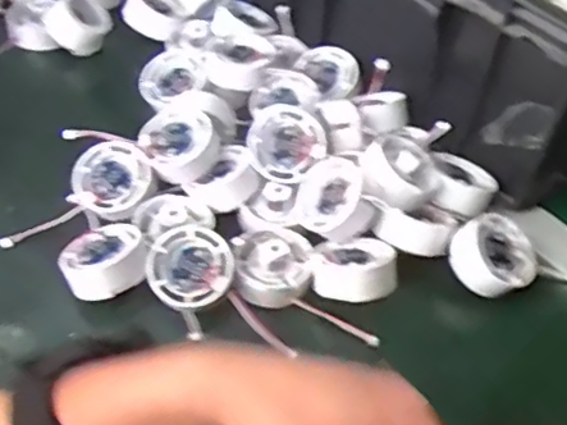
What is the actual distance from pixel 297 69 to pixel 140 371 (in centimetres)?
38.0

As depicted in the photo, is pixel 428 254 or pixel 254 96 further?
pixel 254 96

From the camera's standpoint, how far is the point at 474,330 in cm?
54.7

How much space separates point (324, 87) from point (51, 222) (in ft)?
0.859

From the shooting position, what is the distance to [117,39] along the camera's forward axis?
719 mm

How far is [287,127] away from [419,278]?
0.147m

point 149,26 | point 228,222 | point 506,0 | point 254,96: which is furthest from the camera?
point 149,26

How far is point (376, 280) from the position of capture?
0.498 m

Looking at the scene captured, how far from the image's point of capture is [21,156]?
0.660 metres

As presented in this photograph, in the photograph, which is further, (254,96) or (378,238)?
(254,96)

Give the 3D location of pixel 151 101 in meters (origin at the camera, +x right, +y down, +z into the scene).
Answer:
(-0.115, -0.097, 0.649)

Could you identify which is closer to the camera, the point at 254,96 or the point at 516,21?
the point at 516,21

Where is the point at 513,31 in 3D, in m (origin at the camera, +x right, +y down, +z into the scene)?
(0.155, -0.122, 0.504)

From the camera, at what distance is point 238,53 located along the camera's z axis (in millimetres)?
637

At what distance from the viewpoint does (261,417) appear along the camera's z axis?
33.1cm

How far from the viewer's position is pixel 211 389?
0.337 m

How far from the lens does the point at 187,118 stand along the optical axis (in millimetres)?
574

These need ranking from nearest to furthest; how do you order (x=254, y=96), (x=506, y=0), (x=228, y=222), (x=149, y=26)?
(x=506, y=0) < (x=228, y=222) < (x=254, y=96) < (x=149, y=26)

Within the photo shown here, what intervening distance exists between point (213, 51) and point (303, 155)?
14.4 cm

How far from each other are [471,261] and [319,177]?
123 mm

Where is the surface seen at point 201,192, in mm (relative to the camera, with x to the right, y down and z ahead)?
(-61, -15, 552)

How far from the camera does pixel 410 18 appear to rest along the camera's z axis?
0.663m

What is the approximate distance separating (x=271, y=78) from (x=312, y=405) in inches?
14.29
